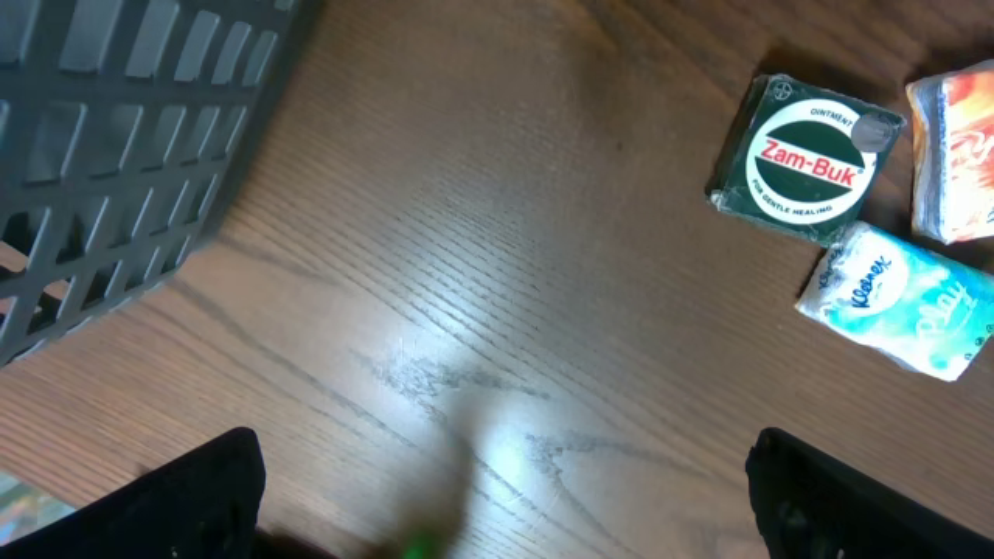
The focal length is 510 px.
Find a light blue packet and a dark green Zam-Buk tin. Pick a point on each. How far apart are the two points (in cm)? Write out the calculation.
Light blue packet: at (898, 297), depth ≈ 23.3 cm
Dark green Zam-Buk tin: at (813, 138), depth ≈ 22.6 cm
Gap across the image ≈ 8.4 cm
Depth gap = 23.3 − 22.6 = 0.7 cm
Distance = √(gap across the image² + depth gap²) = √(8.4² + 0.7²) = 8.4 cm
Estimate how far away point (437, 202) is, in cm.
28.2
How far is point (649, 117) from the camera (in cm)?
25.5
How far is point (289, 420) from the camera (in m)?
0.33
